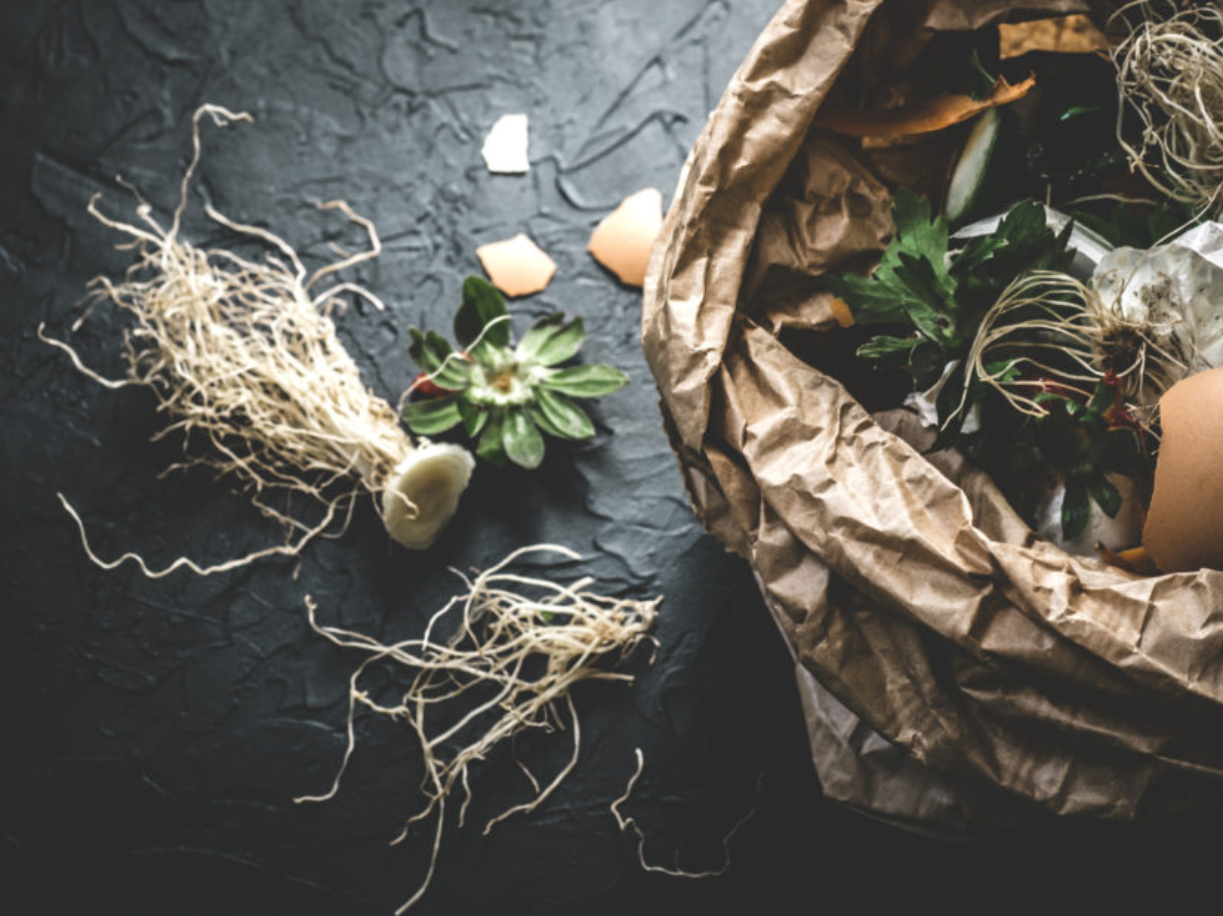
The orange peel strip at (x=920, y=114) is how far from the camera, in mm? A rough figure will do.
281
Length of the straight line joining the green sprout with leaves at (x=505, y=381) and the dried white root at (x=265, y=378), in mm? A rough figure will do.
60
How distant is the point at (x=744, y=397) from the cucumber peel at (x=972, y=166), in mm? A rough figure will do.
73
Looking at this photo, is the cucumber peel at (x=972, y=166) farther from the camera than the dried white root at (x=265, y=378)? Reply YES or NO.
NO
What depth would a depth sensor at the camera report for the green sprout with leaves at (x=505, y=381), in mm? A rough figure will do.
322
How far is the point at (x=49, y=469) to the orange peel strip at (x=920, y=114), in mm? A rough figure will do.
231
